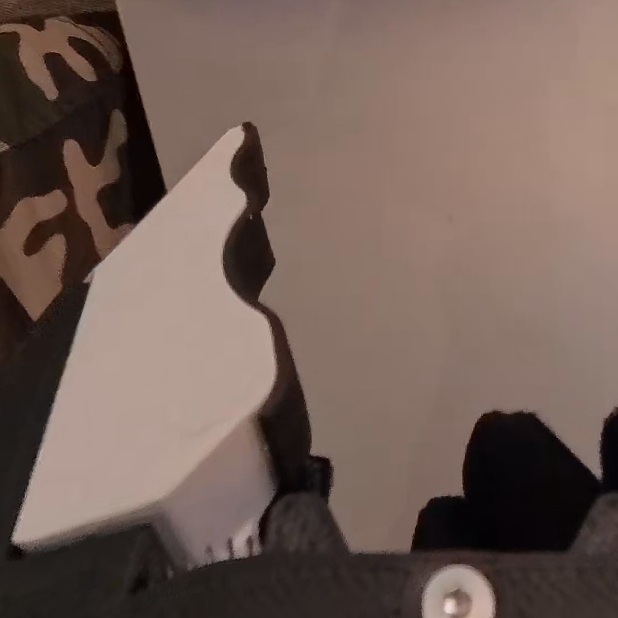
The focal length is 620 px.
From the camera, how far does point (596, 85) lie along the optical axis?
0.275m

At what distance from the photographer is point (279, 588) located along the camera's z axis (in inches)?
2.29

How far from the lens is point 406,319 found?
26.9 cm

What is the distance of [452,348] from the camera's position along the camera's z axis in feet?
0.862

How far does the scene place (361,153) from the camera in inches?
11.35

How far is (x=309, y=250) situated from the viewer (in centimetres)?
28.3

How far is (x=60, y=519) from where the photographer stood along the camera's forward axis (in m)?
0.072

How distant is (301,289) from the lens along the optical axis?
279 millimetres

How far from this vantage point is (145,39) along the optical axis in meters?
0.320
